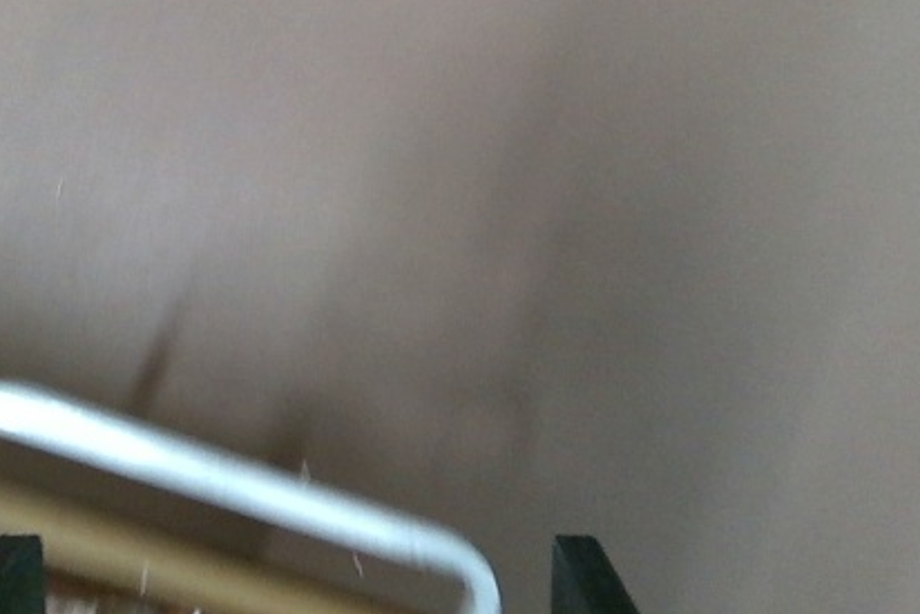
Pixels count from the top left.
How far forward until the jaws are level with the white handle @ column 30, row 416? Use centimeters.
16.5
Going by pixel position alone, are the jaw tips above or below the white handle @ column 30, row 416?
below
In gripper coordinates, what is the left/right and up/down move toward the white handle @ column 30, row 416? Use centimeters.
left 11.4, down 2.3
